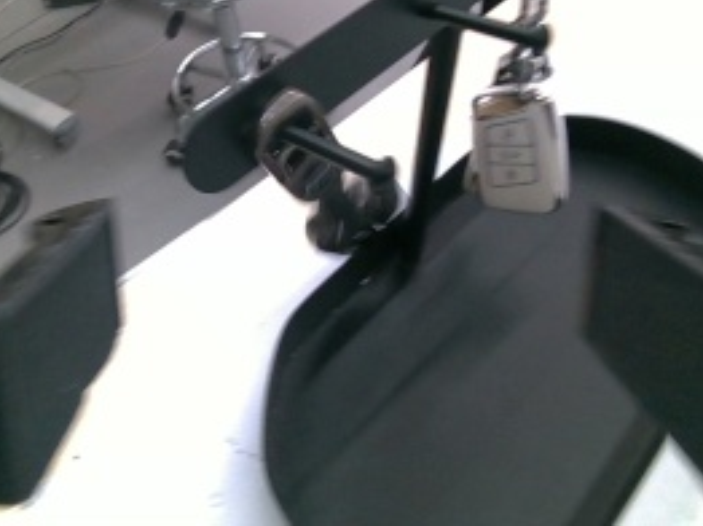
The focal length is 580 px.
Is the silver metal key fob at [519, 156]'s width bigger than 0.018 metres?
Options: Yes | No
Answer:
Yes
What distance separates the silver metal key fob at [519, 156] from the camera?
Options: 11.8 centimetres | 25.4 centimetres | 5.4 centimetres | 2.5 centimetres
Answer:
25.4 centimetres
